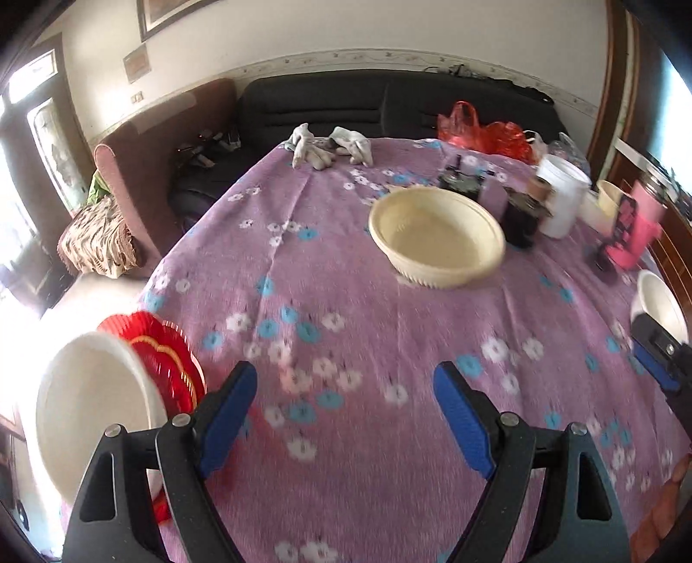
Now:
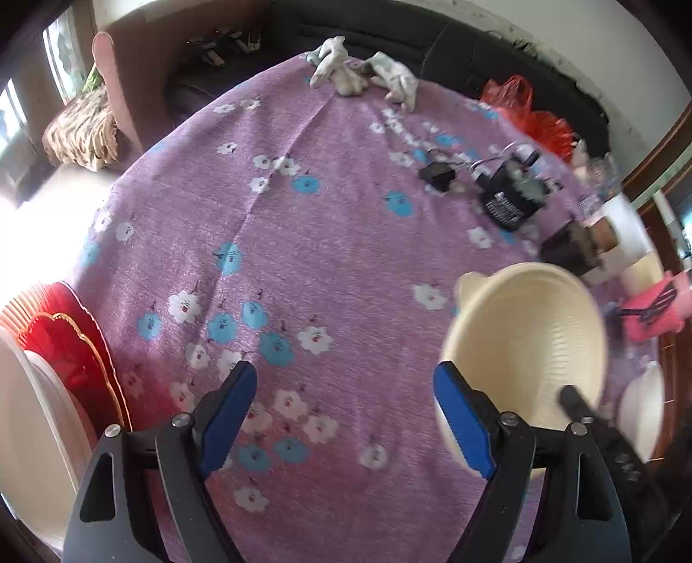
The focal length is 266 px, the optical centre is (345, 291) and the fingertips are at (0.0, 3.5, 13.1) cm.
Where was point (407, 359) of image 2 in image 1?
[403, 320]
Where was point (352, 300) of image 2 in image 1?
[353, 292]
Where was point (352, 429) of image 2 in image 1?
[374, 375]
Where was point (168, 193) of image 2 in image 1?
[211, 257]
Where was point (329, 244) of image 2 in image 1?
[331, 263]
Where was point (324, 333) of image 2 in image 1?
[339, 315]
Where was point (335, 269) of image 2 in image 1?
[338, 276]
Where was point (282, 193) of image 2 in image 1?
[293, 243]
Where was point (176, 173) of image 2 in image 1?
[213, 244]
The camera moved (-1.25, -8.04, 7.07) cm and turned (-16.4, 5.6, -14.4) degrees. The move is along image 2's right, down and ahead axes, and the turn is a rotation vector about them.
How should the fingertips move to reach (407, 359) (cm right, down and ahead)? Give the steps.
Same point in image 1: (403, 320)
Lens distortion: small
Without the rotation = (403, 320) rotated by (16.4, -5.6, 14.4) degrees = (377, 254)
Parallax in y = 254 - 359 = -105 px
Pixels from centre = 254 - 291 = -37 px
Depth = (focal length * move down - pixels from centre * move ahead) / parallax = (266 * (-8.04) - (-37) * 7.07) / (-105) = (-2138.64 - (-261.59)) / (-105) = -1877.05 / (-105) = 17.9 cm
Right of the camera ≈ 4.4 cm
Down from the camera ≈ 4.7 cm
Offset = (right, down, depth) - fingertips = (4.4, 4.7, 17.9) - (0.0, 3.5, 13.1) = (4.4, 1.2, 4.8) cm
Between the fingers? no
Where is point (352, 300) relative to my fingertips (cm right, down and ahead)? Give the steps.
Same point in image 1: (353, 292)
Lens distortion: small
Without the rotation = (353, 292) rotated by (16.4, -5.6, 14.4) degrees = (336, 213)
Parallax in y = 213 - 300 = -87 px
Pixels from centre = 213 - 291 = -78 px
Depth = (focal length * move down - pixels from centre * move ahead) / parallax = (266 * (-8.04) - (-78) * 7.07) / (-87) = (-2138.64 - (-551.46)) / (-87) = -1587.18 / (-87) = 18.2 cm
Right of the camera = (x - centre x) * depth / focal length = (352 - 345) * 18.2 / 266 = 0.5 cm
Down from the camera = (y - centre y) * depth / focal length = (300 - 291) * 18.2 / 266 = 0.6 cm
Offset = (right, down, depth) - fingertips = (0.5, 0.6, 18.2) - (0.0, 3.5, 13.1) = (0.5, -2.9, 5.1) cm
Between the fingers? no
